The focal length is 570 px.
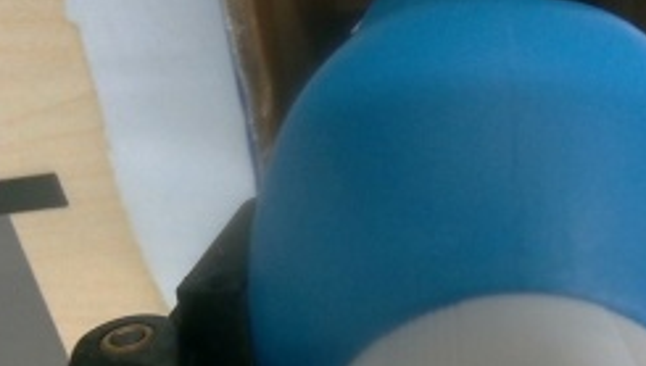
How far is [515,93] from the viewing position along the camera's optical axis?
0.066m

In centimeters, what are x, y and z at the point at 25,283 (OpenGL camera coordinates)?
(-57.0, -19.7, -118.7)

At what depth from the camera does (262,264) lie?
3.11 inches

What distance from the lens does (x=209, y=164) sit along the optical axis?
0.326 meters

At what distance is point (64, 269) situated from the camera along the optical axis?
0.375m

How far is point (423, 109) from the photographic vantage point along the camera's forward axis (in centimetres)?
6.8

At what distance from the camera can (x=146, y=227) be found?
0.348 m

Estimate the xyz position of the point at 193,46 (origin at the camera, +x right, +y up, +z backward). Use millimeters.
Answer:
(-63, 68, -302)

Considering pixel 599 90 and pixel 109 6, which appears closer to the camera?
pixel 599 90

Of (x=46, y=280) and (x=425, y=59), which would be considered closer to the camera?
(x=425, y=59)

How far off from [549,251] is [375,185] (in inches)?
0.85

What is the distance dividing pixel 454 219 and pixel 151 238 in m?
0.308

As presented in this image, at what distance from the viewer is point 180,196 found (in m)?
0.336

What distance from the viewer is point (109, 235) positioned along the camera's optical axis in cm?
36.0

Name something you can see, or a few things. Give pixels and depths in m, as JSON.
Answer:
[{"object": "blue bottle", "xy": [497, 183], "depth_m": 0.064}]

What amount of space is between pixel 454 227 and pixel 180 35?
0.263m

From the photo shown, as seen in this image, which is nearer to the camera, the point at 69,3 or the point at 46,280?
the point at 69,3

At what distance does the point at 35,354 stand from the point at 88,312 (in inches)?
39.97
